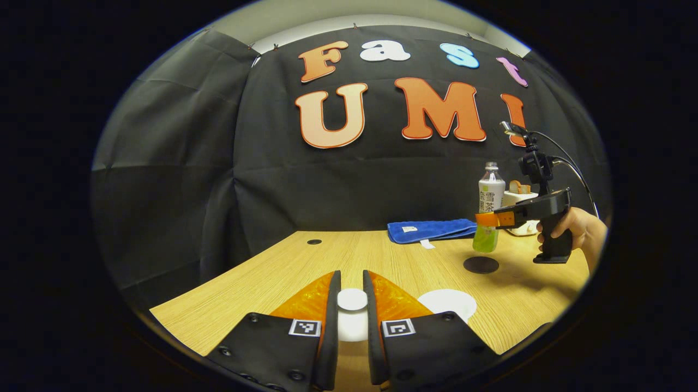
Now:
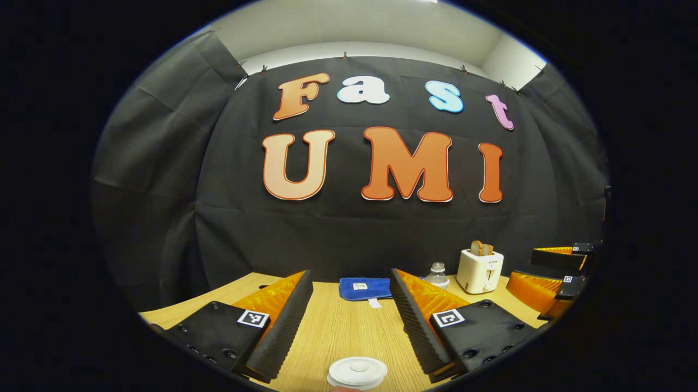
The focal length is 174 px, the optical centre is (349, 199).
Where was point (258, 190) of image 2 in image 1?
[297, 146]
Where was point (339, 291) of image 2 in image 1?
[389, 236]
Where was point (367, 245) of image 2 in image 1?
[413, 187]
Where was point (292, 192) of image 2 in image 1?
[333, 140]
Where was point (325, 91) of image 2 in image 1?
[347, 54]
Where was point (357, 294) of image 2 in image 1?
[409, 236]
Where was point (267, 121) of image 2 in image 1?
[295, 85]
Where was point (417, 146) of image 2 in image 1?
[446, 93]
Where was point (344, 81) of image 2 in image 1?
[363, 45]
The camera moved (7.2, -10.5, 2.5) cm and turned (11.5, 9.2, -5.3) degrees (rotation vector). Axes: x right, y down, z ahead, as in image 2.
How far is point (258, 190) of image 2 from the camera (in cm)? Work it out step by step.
Match in image 1: (297, 146)
Lens distortion: too large to triangulate
Depth by eye ≈ 65.8 cm
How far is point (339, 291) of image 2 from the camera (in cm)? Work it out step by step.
Match in image 1: (389, 236)
Lens distortion: too large to triangulate
Depth by eye ≈ 58.8 cm
